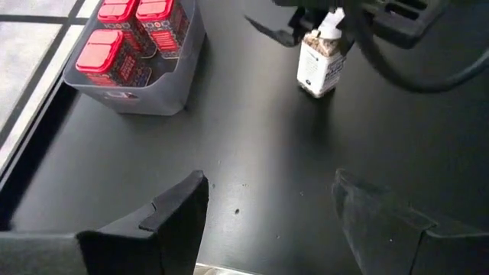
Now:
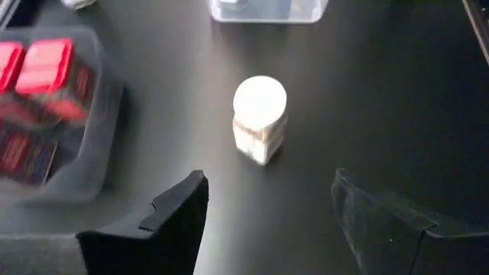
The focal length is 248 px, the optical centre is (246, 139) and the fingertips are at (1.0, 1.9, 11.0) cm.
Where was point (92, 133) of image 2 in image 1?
[182, 62]
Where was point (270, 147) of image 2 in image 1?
[328, 77]
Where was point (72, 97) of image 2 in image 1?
[171, 29]
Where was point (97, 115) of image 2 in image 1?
[186, 51]
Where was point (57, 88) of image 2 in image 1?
[164, 18]
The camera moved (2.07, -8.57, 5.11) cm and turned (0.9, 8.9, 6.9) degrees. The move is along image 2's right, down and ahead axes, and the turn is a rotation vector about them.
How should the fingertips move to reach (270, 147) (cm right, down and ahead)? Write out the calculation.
Match in image 1: (328, 77)
Lens distortion: small
Corrected for the turn = (328, 77) rotated by (-0.9, -8.9, -6.9) degrees = (280, 76)
Disparity in y = 76 - 147 = -71 px
Pixels from centre = 76 - 139 = -63 px
Depth = (focal length * move down - pixels from centre * move ahead) / disparity = (248 * (-8.57) - (-63) * 5.11) / (-71) = (-2125.36 - (-321.93)) / (-71) = -1803.43 / (-71) = 25.4 cm
Right of the camera = (x - centre x) * depth / focal length = (270 - 246) * 25.4 / 248 = 2.5 cm
Down from the camera = (y - centre y) * depth / focal length = (147 - 139) * 25.4 / 248 = 0.8 cm
Offset = (right, down, depth) - fingertips = (2.5, 0.8, 25.4) - (1.0, 1.9, 11.0) = (1.5, -1.1, 14.4) cm
Would the fingertips close on that exact spot? no
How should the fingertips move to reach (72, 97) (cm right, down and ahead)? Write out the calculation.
Match in image 1: (171, 29)
Lens distortion: small
Corrected for the turn = (171, 29) rotated by (-0.9, -8.9, -6.9) degrees = (114, 39)
Disparity in y = 39 - 97 = -58 px
Pixels from centre = 39 - 139 = -100 px
Depth = (focal length * move down - pixels from centre * move ahead) / disparity = (248 * (-8.57) - (-100) * 5.11) / (-58) = (-2125.36 - (-511)) / (-58) = -1614.36 / (-58) = 27.8 cm
Right of the camera: about -19.8 cm
Down from the camera: about -4.8 cm
Offset = (right, down, depth) - fingertips = (-19.8, -4.8, 27.8) - (1.0, 1.9, 11.0) = (-20.8, -6.7, 16.8) cm
Would the fingertips close on that exact spot? no
